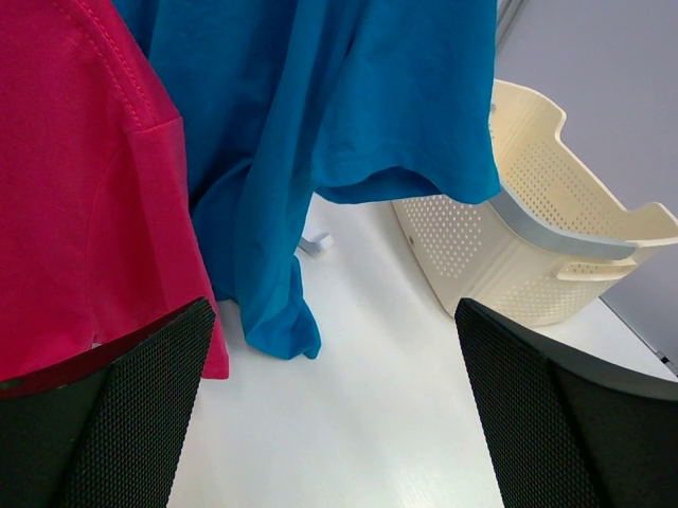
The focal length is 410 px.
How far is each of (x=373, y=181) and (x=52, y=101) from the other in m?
0.175

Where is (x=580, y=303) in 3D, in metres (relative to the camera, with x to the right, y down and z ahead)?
(0.323, 0.061, 0.553)

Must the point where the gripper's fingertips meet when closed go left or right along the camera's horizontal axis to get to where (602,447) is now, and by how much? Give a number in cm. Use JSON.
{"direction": "right", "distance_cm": 4.7}

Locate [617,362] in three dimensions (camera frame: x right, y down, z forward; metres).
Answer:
(0.401, 0.152, 0.593)

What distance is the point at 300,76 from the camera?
216 mm

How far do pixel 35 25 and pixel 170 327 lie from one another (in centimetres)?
14.5

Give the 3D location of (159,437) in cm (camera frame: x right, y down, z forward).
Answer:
(-4.8, 4.7, 10.8)

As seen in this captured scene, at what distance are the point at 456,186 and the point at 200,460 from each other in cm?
30.6

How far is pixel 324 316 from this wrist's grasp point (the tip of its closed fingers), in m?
0.346

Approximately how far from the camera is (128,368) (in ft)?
0.303

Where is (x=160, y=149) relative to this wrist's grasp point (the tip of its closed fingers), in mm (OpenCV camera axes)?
(-88, -73, 55)

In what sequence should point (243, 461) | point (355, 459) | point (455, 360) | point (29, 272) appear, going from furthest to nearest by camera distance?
point (455, 360), point (355, 459), point (243, 461), point (29, 272)

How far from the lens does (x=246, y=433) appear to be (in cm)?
37.7

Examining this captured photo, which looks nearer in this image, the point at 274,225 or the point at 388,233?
the point at 274,225

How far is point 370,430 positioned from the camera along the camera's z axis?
414 mm

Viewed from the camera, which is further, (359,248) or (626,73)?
(626,73)

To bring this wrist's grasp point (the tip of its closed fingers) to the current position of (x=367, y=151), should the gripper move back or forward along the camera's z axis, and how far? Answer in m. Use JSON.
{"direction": "forward", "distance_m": 0.092}

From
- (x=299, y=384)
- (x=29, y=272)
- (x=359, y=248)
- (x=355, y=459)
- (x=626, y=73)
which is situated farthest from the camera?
(x=626, y=73)

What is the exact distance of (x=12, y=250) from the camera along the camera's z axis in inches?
9.45

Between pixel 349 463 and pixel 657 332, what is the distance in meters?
0.611

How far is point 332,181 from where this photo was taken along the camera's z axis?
24.5cm

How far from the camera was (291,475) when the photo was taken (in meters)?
0.364

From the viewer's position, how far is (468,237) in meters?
0.493

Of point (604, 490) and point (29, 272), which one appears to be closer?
point (604, 490)

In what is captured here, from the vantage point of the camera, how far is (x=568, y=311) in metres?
0.567

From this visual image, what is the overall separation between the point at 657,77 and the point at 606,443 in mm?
797

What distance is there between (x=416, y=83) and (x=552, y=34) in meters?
0.718
